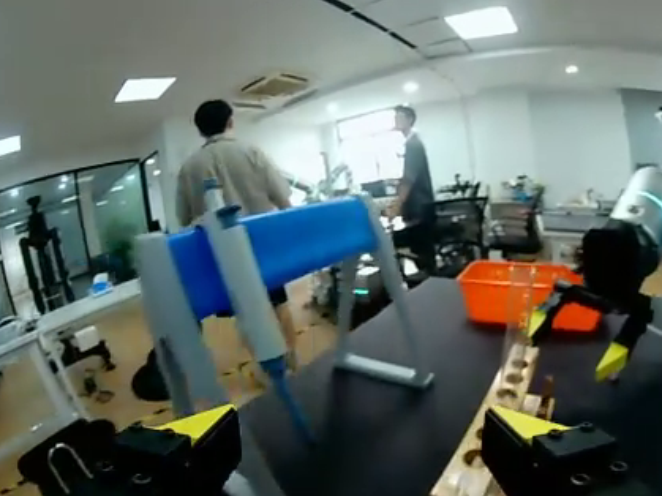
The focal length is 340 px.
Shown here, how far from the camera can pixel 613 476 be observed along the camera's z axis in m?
0.04

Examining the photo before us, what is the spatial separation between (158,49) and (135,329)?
9.371 ft

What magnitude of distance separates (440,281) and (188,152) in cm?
468.2

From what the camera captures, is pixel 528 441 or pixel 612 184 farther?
pixel 612 184

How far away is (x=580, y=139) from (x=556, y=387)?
16.968 feet

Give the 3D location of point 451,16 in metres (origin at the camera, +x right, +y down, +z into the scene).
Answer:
(1.016, -2.167, 2.395)

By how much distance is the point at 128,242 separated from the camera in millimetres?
5055

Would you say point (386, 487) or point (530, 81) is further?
point (530, 81)

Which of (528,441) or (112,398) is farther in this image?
(112,398)

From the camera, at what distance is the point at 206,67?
3015mm

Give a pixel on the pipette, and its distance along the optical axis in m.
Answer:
(252, 310), 0.236 m

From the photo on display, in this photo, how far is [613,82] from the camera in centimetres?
308.1

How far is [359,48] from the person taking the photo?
3.20 metres

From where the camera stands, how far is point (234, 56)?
9.617 feet

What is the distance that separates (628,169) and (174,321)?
561.6 cm

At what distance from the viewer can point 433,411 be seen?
0.37 metres

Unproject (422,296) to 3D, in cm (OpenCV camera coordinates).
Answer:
(22.4, 11.7, 79.6)

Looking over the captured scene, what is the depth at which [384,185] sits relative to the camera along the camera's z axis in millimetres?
6064
